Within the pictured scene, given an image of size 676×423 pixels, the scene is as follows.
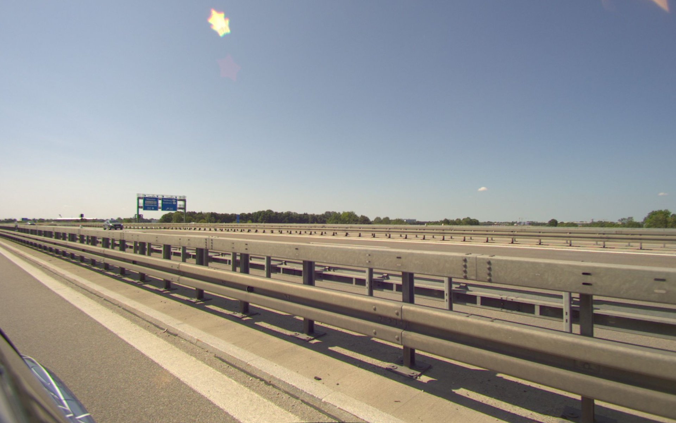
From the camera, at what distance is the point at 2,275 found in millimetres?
9299

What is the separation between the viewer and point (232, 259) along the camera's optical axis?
8351mm

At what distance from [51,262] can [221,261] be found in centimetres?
660

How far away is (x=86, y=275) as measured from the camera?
28.5ft

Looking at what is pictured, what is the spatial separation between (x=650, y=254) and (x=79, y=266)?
2062cm

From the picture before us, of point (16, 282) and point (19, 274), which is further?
point (19, 274)

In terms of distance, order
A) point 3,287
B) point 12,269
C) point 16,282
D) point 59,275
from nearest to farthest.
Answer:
point 3,287 < point 16,282 < point 59,275 < point 12,269

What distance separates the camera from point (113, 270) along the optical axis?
9360mm

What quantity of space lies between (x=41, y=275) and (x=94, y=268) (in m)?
1.16

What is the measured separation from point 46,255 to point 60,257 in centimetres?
158

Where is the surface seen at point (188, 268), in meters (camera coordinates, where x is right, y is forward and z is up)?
(-5.05, 12.33, -1.99)

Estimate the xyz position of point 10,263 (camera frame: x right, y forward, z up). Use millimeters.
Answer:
(-10897, 11874, -1761)

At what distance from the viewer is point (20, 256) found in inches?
560

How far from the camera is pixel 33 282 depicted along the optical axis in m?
8.23

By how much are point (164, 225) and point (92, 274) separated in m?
51.5

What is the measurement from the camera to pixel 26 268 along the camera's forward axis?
10.6 metres

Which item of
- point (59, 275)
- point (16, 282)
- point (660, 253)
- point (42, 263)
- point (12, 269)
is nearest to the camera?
point (16, 282)

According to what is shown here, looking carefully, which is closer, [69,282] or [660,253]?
[69,282]

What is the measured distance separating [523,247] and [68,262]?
1930cm

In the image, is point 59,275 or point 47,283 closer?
point 47,283

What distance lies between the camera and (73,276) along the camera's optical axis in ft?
27.9

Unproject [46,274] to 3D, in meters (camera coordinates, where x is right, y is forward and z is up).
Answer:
(-7.63, 9.36, -1.66)

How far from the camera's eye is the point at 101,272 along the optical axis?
29.9ft
